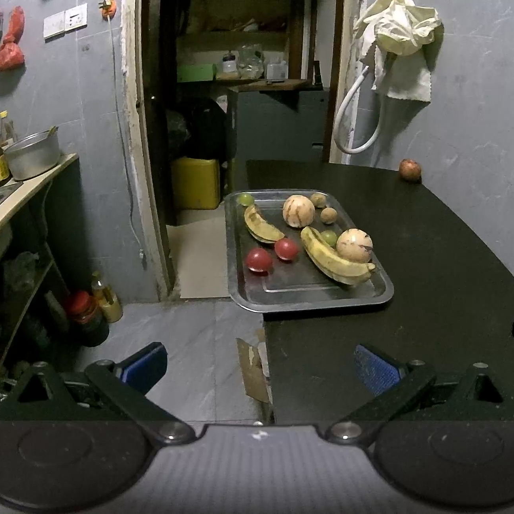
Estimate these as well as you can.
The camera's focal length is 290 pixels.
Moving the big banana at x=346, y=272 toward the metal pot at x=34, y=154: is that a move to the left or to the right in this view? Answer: Left.
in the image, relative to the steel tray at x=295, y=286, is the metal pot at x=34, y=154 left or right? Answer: Left.
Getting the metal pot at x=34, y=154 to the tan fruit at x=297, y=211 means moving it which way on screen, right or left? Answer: Right.
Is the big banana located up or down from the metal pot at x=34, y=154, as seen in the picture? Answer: Down.
